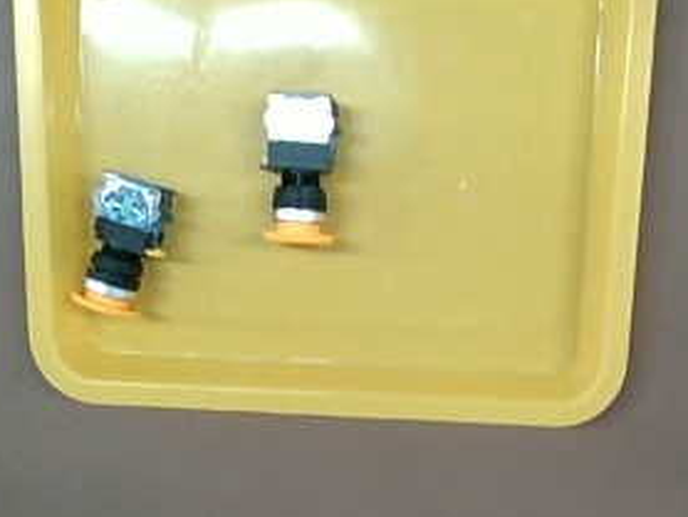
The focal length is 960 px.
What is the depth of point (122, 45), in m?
0.53
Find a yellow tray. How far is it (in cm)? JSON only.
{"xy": [478, 43], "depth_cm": 52.4}
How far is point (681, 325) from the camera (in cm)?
55.2
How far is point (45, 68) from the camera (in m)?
0.51
